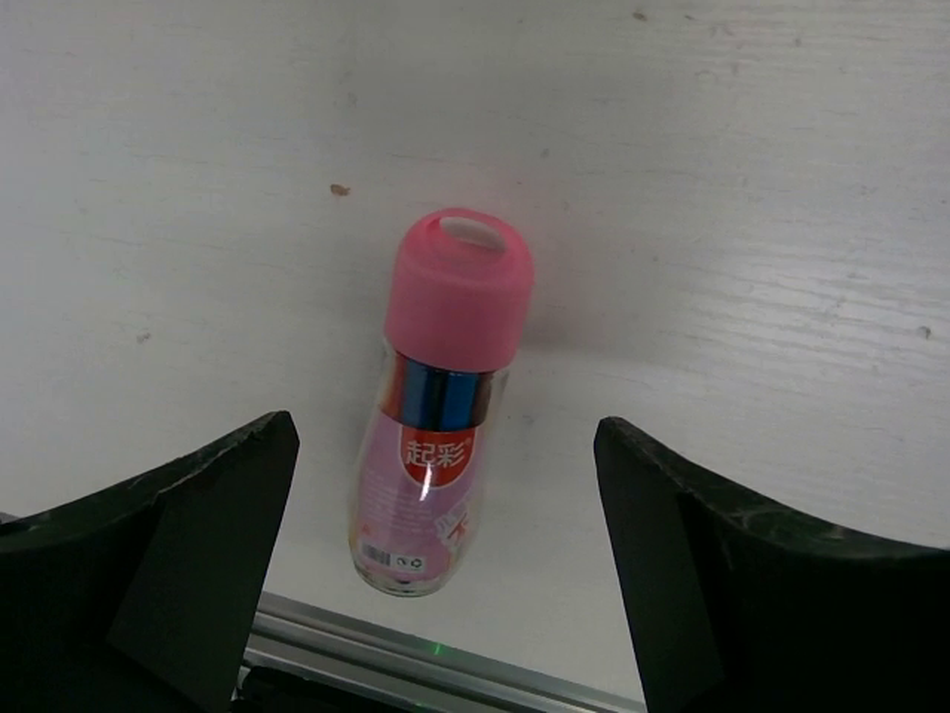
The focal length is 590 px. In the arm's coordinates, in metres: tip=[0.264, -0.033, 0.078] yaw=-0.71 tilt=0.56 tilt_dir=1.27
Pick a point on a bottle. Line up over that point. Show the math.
Bottle: at (438, 392)
Spot straight below the gripper: (469, 384)
Error right in the image: about -0.009 m
Error up in the image: about -0.002 m
Image right, in the arm's axes = (cos(yaw), sin(yaw)) = (cos(-0.71), sin(-0.71)) = (0.758, -0.652)
Image up, in the arm's axes = (-sin(yaw), cos(yaw)) = (0.652, 0.758)
Move = error right * image right + error up * image up = -0.009 * (0.758, -0.652) + (-0.002) * (0.652, 0.758) = (-0.008, 0.004) m
New position = tip + move = (0.264, -0.033) + (-0.008, 0.004) = (0.256, -0.029) m
Distance to move = sqrt((-0.008)^2 + 0.004^2) = 0.009 m
Lined up already (within 0.02 m)? 0.009 < 0.02, so yes
